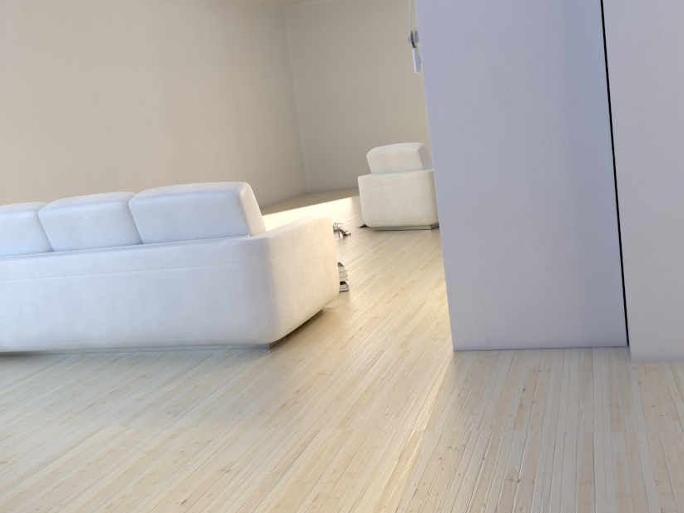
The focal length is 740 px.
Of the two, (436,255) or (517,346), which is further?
(436,255)

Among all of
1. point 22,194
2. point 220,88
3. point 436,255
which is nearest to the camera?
point 436,255

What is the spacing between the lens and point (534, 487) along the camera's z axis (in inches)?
78.7

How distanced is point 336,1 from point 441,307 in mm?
10785

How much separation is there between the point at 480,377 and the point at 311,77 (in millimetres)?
11850

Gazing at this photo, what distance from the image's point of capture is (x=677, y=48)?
2.60 metres

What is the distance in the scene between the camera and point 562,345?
3.12 meters

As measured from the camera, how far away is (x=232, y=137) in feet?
37.9

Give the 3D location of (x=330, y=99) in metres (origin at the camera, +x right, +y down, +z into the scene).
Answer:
(-0.21, -2.99, 13.99)

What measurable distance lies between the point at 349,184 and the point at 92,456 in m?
11.8

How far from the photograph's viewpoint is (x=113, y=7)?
8.81 meters

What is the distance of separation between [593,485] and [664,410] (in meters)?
0.56

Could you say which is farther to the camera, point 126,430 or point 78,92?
point 78,92

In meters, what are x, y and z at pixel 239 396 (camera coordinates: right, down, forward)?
(-0.42, 0.57, 3.03)

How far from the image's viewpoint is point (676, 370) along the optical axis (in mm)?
2716

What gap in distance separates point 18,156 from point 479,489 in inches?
255

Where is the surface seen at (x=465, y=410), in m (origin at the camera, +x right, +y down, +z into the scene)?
(0.43, 0.53, 2.59)

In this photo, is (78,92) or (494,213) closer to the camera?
(494,213)

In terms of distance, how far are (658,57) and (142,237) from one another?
2547mm

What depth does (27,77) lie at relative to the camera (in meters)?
7.38

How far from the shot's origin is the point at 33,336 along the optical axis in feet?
13.1

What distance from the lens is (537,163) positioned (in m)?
3.01

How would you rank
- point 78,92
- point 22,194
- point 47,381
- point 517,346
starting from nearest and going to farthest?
point 517,346, point 47,381, point 22,194, point 78,92
